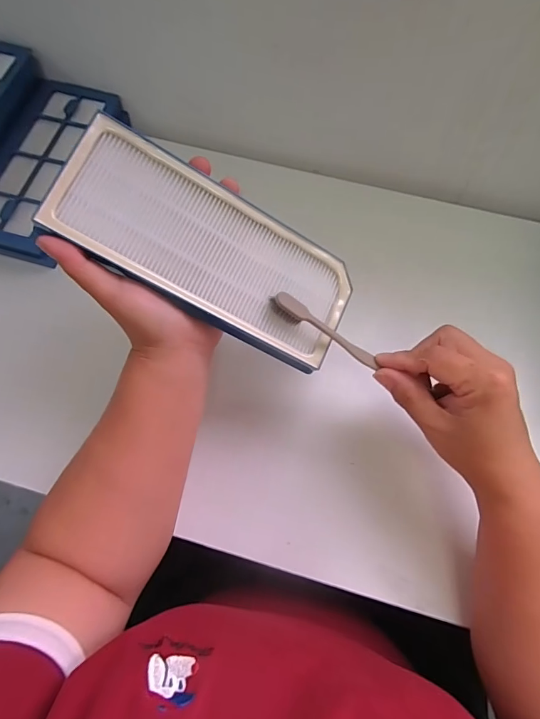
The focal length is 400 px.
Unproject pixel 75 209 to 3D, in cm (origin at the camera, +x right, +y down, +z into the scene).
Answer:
(-11.8, -9.1, 24.1)

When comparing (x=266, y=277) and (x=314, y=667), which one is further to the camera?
(x=266, y=277)

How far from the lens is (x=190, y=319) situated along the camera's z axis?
266 mm

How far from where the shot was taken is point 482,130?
36.4 cm

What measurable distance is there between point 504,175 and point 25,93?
0.498m

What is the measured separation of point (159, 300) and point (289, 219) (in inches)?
17.17

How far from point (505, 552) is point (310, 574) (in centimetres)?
14.2

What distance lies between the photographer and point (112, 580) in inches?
10.66

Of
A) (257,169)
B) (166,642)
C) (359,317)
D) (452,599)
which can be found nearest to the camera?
(166,642)

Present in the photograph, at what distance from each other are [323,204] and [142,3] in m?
0.330

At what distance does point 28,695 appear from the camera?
18.2 centimetres

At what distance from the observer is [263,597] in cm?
34.9

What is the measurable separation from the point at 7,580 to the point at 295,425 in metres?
0.225

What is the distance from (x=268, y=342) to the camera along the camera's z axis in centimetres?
27.6

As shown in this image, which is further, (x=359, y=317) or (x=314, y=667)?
(x=359, y=317)

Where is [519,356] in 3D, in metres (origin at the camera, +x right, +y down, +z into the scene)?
(0.363, -0.005, 0.578)

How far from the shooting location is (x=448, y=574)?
0.311 metres

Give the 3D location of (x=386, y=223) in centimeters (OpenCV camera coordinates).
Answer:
(18.2, -21.3, 62.0)

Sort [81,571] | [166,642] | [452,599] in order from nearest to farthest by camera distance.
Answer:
[166,642] → [81,571] → [452,599]

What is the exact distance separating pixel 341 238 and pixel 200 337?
445 mm

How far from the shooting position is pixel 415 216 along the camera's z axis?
604 mm

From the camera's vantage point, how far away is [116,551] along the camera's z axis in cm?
26.6

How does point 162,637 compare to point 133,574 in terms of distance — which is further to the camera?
point 133,574
